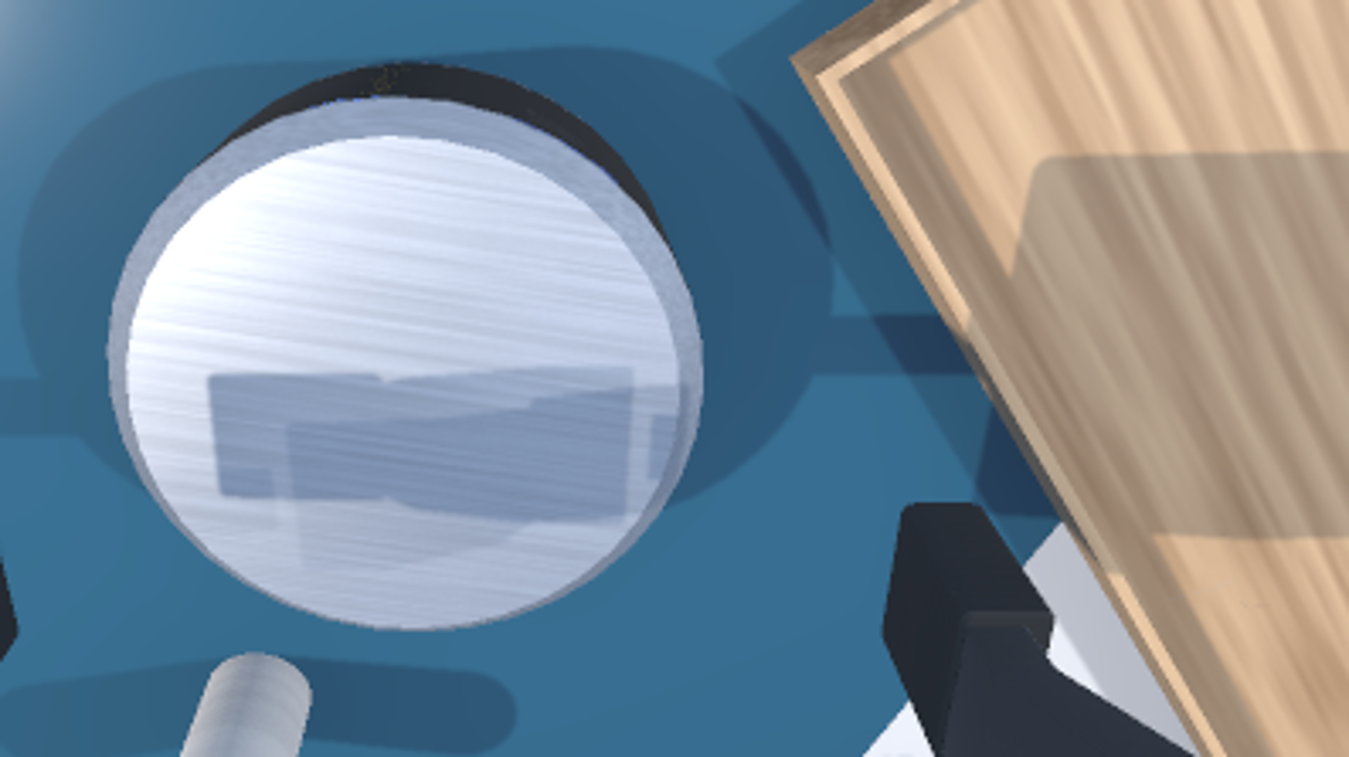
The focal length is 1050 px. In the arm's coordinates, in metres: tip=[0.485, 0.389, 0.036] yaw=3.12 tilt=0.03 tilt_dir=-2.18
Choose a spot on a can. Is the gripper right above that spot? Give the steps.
Can: pixel (409, 351)
Where the gripper would land: (460, 434)
Error right in the picture ≈ -0.006 m
Error up in the picture ≈ 0.013 m
Picture right, in the arm's axes = (cos(yaw), sin(yaw)) = (cos(3.12), sin(3.12)) = (-1.000, 0.022)
Picture up, in the arm's axes = (-sin(yaw), cos(yaw)) = (-0.022, -1.000)
Move = error right * picture right + error up * picture up = -0.006 * (-1.000, 0.022) + 0.013 * (-0.022, -1.000) = (0.006, -0.013) m
New position = tip + move = (0.485, 0.389) + (0.006, -0.013) = (0.491, 0.376) m
Length of the move = sqrt(0.006^2 + (-0.013)^2) = 0.014 m
Lined up (within 0.02 m)? 0.014 < 0.02, so yes
